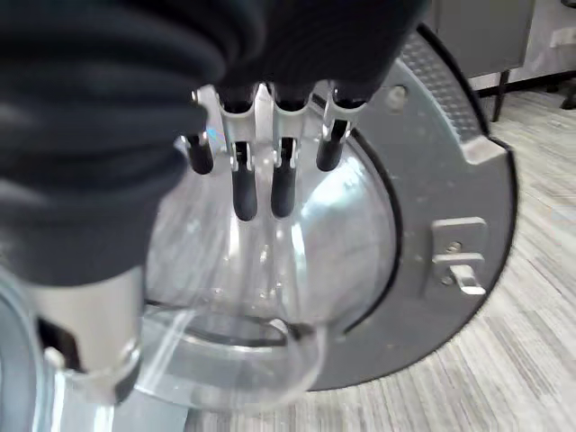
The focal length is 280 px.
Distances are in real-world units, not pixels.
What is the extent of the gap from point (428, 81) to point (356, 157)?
59 millimetres

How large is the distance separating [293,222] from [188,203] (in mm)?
86

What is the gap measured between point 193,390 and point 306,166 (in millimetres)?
231

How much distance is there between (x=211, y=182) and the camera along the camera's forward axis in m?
0.21

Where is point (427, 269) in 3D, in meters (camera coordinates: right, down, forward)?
(0.117, 0.030, 0.226)

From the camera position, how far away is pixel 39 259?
0.189ft

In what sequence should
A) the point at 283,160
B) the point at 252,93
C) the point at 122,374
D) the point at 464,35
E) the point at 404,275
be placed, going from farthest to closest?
the point at 464,35 > the point at 404,275 > the point at 283,160 > the point at 252,93 > the point at 122,374

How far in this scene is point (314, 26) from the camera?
0.205 feet

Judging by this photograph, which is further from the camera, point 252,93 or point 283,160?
point 283,160

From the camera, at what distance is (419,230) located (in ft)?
0.70

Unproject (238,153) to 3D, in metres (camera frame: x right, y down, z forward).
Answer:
(-0.022, -0.040, 0.143)

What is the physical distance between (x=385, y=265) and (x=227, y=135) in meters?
0.16

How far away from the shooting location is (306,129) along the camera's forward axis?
7.27 inches

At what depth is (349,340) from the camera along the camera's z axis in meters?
0.26

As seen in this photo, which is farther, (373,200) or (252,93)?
(373,200)

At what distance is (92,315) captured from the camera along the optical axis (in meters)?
0.07

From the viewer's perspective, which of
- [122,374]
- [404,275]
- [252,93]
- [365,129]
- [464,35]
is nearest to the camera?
[122,374]

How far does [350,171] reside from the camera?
7.89 inches

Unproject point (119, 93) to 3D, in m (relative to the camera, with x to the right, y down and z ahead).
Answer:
(-0.028, -0.025, 0.050)

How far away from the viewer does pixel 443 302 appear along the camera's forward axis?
237 mm

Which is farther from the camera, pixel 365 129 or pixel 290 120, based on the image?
pixel 365 129

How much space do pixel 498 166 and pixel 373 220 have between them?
0.09m

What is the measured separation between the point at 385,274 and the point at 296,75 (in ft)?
0.64
